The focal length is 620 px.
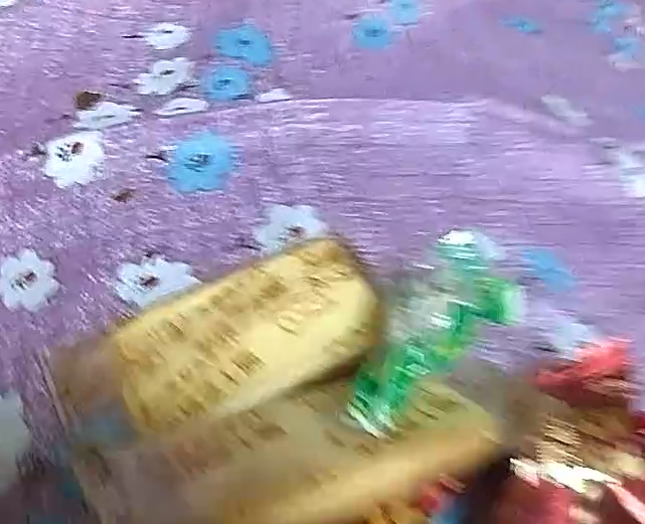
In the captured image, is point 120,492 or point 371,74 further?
point 371,74

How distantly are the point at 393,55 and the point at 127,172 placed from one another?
133mm

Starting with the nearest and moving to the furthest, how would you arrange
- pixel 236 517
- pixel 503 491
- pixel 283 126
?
pixel 236 517, pixel 503 491, pixel 283 126

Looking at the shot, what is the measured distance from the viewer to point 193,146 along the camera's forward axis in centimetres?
19.8

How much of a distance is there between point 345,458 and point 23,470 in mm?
75

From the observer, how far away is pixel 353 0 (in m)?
0.288

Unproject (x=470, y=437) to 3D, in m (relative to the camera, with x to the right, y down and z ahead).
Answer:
(0.030, 0.034, 0.117)

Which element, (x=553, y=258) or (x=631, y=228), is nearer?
(x=553, y=258)

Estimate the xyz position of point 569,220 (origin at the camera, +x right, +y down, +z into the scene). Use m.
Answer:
(0.090, -0.019, 0.218)

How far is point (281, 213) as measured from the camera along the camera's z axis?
7.28 inches

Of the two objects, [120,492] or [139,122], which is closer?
[120,492]

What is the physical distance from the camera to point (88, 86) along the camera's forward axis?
0.213 meters

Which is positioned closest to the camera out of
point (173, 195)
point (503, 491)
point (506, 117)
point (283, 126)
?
point (503, 491)

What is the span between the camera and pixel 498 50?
0.981 feet

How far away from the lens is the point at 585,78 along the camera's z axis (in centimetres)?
31.2

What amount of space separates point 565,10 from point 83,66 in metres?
0.305

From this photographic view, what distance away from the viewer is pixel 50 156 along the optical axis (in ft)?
0.609

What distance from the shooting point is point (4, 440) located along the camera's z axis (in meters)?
0.127

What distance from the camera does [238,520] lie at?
0.323 feet

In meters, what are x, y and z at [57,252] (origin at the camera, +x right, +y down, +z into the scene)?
(-0.074, -0.006, 0.164)

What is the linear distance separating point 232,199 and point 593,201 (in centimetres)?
14.0

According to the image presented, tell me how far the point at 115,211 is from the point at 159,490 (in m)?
0.097
